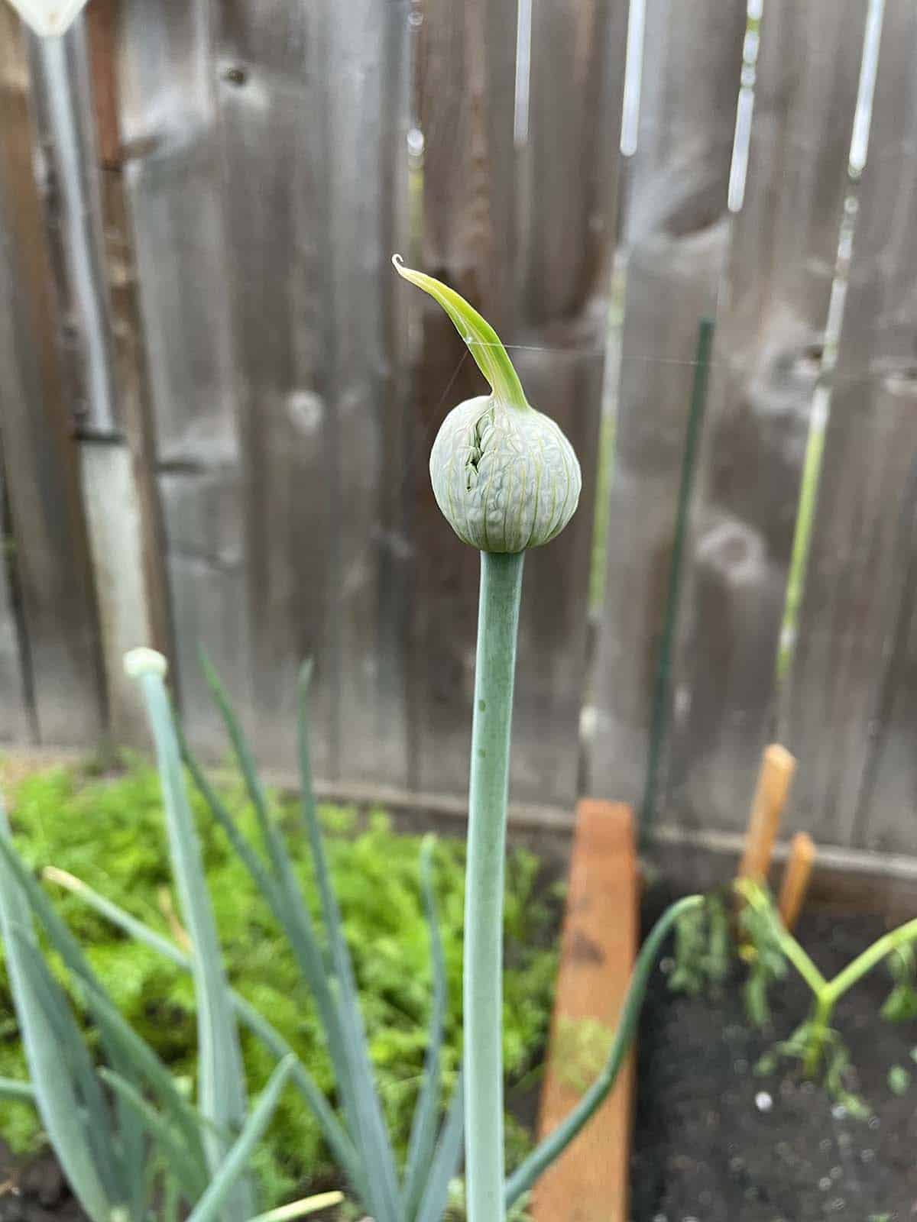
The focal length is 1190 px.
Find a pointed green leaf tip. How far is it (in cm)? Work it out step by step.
Position in the image: (472, 335)
Opposite edges: (399, 254), (527, 406)
Size in the image = √((527 − 399)² + (406 − 254)²) = 199 px
Actual size ≈ 5.4 cm
Depth = focal length × actual size / size in the image = 1190 × 5.4 / 199 = 32.3 cm
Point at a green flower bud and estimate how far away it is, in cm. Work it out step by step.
Position in the image: (498, 449)
Opposite edges: (395, 256), (527, 547)
Size in the image = √((527 − 395)² + (547 − 256)²) = 320 px
Actual size ≈ 8.8 cm
Depth = focal length × actual size / size in the image = 1190 × 8.8 / 320 = 32.7 cm
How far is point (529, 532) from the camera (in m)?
0.331
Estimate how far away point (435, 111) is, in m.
0.429
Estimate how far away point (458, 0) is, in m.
0.420
